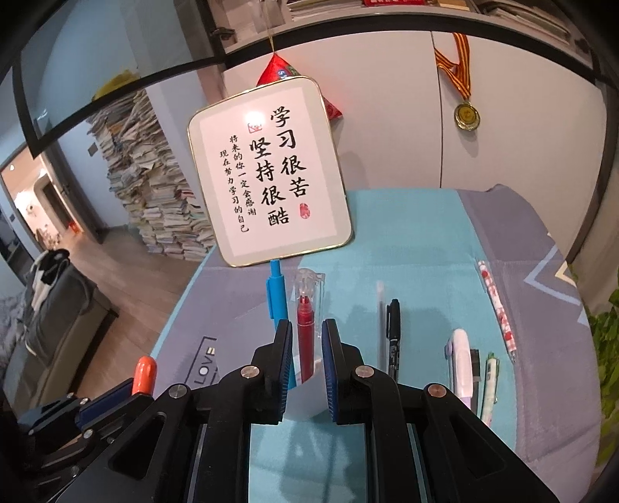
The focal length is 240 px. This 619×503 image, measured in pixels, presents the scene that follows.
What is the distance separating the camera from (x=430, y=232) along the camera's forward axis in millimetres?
303

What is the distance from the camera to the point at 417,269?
0.872ft

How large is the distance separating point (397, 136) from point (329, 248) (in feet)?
1.181

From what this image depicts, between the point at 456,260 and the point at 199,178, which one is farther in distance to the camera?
the point at 199,178

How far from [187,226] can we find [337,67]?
980 millimetres

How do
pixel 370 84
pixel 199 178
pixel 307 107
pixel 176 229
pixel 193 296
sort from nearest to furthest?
pixel 307 107
pixel 199 178
pixel 193 296
pixel 370 84
pixel 176 229

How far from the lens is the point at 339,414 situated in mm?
64

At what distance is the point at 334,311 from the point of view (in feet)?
0.846

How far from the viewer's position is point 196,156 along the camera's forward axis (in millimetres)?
287

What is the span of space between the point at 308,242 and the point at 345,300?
0.099 metres

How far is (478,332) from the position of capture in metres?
0.191

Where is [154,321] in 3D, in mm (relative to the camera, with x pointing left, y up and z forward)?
(797, -296, 1034)

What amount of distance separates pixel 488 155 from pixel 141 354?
1520mm

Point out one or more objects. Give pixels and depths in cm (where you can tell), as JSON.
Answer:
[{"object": "blue pen", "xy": [277, 294], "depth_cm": 15.4}, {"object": "red pen", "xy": [306, 329], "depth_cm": 12.4}, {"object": "green pen", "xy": [490, 381], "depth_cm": 14.8}, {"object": "correction tape", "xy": [460, 360], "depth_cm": 16.2}, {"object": "black marker", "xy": [394, 337], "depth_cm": 21.2}, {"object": "cup", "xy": [306, 402]}]

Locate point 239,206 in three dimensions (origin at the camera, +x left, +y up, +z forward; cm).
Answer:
(9.4, 7.9, 31.0)

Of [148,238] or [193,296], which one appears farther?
[148,238]

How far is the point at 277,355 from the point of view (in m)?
0.088

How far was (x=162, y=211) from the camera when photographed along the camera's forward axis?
1.067m
